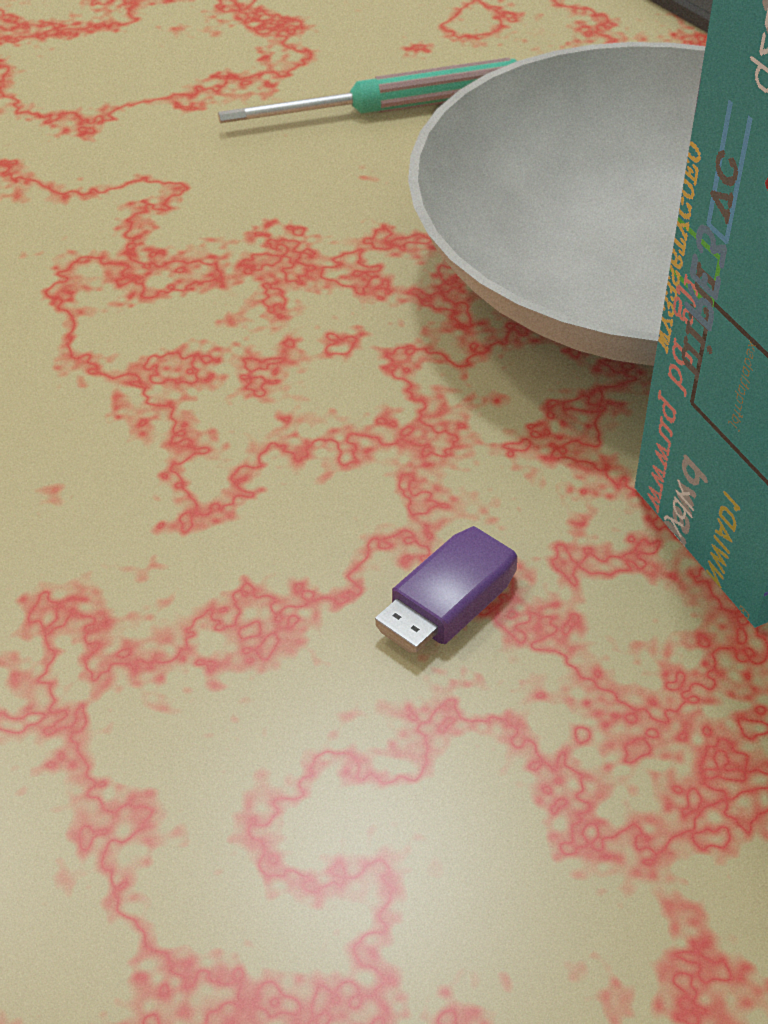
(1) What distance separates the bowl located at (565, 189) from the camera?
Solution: 50.6 centimeters
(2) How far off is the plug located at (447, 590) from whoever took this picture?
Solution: 37.8 centimeters
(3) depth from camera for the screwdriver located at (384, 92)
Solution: 54.4 centimeters
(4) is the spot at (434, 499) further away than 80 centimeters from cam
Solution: No
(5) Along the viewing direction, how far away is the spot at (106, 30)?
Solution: 59.7 centimeters
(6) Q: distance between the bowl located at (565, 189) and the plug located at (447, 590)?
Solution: 19.0 centimeters
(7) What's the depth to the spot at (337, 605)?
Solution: 38.8 centimeters
